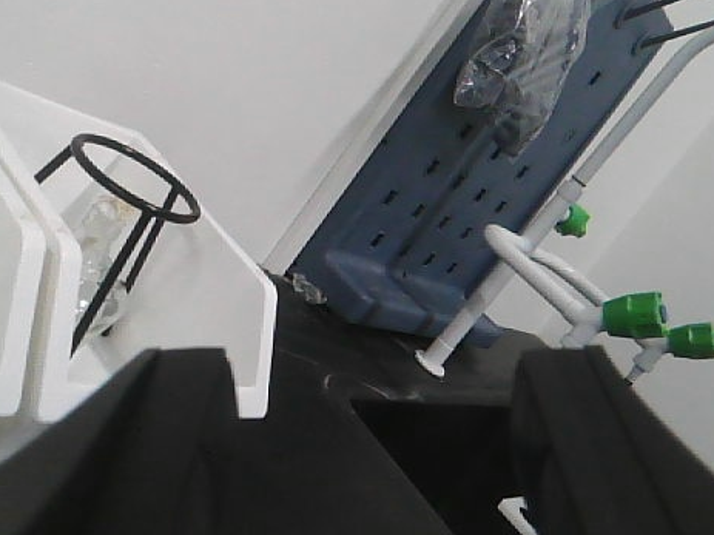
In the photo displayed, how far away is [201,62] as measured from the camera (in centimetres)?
64.4

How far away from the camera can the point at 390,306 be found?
855mm

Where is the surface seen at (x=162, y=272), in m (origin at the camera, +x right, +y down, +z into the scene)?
(-0.126, 0.003, 0.494)

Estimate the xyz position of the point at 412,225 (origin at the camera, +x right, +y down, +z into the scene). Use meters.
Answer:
(0.066, -0.051, 0.932)

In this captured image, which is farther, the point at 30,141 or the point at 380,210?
the point at 380,210

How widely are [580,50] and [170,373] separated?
822mm

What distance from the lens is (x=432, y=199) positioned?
0.921 metres

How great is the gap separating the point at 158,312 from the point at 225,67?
271mm

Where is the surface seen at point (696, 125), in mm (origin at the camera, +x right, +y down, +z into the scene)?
(590, -247, 1310)

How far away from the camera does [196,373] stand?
0.353ft

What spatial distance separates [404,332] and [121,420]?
82.0cm

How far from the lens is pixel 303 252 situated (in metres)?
0.857

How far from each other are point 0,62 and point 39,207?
248 millimetres

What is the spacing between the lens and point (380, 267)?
0.937 meters

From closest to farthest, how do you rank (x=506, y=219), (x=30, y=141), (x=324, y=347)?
1. (x=30, y=141)
2. (x=324, y=347)
3. (x=506, y=219)

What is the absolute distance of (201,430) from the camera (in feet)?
0.320

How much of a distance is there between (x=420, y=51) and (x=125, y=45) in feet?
1.028

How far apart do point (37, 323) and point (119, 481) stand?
269 millimetres

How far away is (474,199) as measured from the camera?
978mm

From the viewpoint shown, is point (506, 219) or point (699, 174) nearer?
point (506, 219)

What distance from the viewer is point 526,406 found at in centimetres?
10.8

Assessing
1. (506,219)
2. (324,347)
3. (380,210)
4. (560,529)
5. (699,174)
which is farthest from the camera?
(699,174)

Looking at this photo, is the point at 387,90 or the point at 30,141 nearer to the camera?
the point at 30,141
